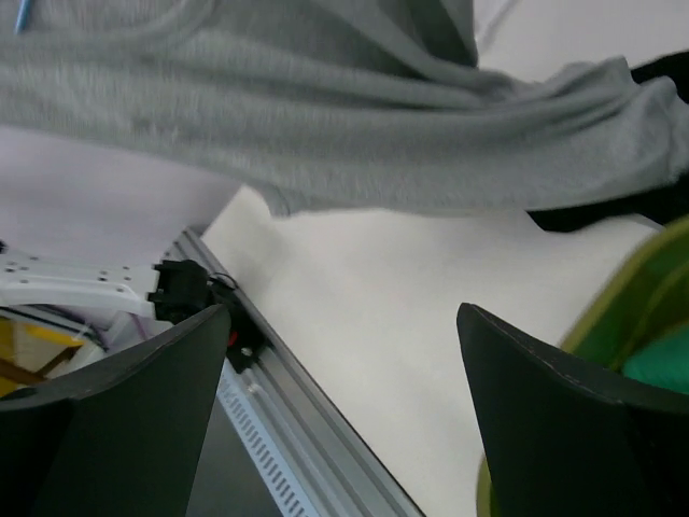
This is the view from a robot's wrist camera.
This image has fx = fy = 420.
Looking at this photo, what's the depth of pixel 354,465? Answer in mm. I'd say 472 mm.
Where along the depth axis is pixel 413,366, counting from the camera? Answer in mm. It's 488 mm away.
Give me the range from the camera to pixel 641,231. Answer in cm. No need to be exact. Roughly 42 cm from the viewpoint.
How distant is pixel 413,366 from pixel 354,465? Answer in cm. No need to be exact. I'd say 13 cm.
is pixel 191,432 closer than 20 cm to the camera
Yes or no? yes
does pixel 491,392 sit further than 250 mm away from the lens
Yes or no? no
